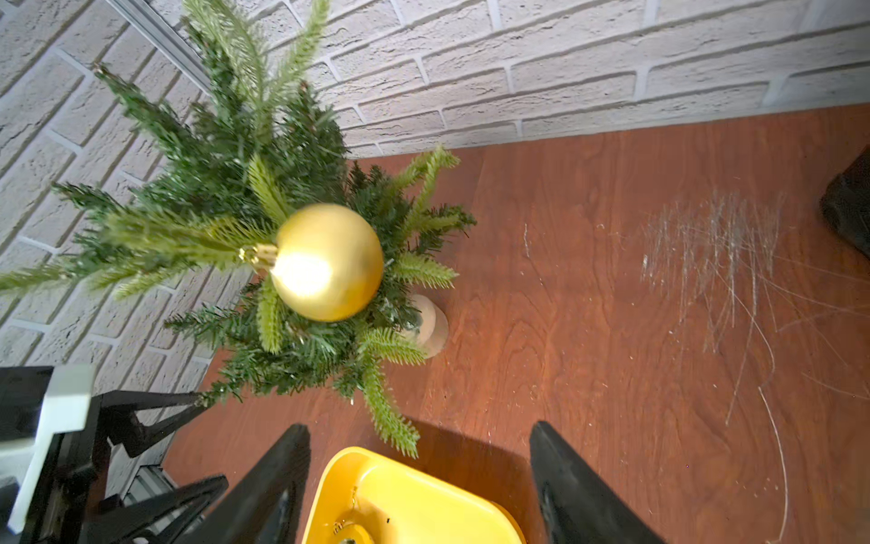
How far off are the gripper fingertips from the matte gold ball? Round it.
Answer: 8 cm.
